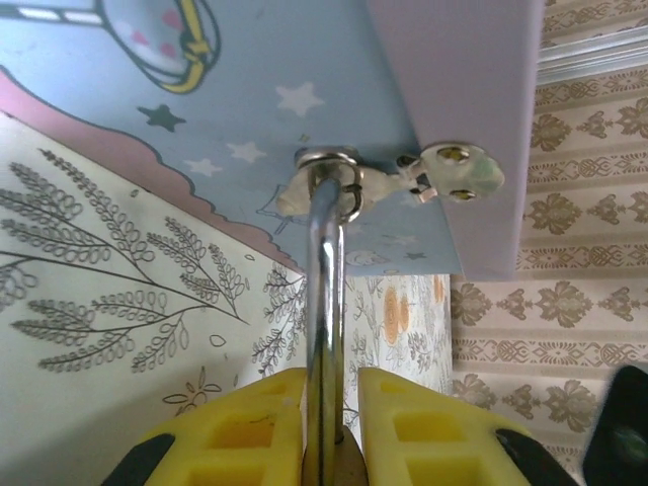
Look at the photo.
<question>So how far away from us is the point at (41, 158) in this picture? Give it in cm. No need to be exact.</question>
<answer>Around 7 centimetres.</answer>
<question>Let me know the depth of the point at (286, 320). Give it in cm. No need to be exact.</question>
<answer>The camera is 14 centimetres from the point at (286, 320).</answer>
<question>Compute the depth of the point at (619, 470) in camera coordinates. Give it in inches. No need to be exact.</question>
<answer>I'd estimate 4 inches.</answer>
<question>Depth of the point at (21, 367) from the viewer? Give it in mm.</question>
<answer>62 millimetres.</answer>
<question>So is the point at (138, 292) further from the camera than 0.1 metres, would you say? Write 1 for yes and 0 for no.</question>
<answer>0</answer>
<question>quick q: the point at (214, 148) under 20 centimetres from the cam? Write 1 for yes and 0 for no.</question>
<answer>1</answer>
